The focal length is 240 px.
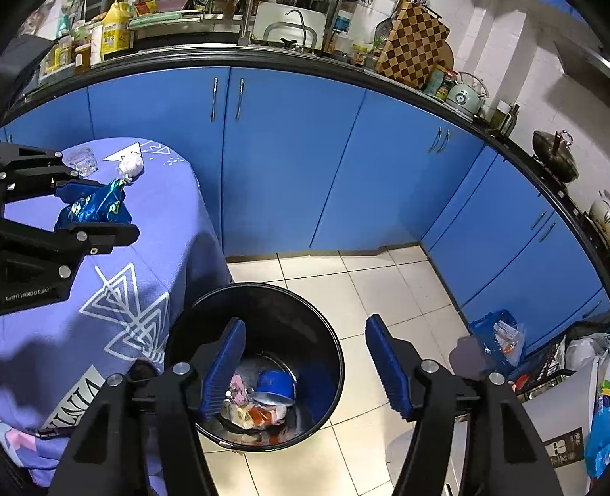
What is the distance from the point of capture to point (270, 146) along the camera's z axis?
25.19 inches

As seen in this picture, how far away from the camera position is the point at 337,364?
28.0 centimetres

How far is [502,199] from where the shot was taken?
0.802m

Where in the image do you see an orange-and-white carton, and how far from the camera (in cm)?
[262,416], 38.4 cm

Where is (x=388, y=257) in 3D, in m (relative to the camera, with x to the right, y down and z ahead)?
(0.437, 0.049, 1.233)

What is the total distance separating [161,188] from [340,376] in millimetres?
362

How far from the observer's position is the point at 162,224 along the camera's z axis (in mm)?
272

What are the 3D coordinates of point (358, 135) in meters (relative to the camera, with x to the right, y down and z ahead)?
(0.165, -0.349, 0.689)

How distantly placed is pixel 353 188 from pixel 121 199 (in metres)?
0.813

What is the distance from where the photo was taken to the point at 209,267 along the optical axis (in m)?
0.350

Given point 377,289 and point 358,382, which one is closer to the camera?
point 358,382

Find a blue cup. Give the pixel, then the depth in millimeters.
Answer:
[276, 385], 394 millimeters

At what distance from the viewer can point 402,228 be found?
1154mm

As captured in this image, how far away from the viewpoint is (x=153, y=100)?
418 mm

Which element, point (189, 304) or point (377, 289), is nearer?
point (189, 304)

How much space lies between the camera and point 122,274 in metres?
0.211

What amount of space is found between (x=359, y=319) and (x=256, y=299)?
0.698 m

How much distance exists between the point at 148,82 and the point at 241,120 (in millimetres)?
269

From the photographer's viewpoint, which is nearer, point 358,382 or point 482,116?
point 358,382
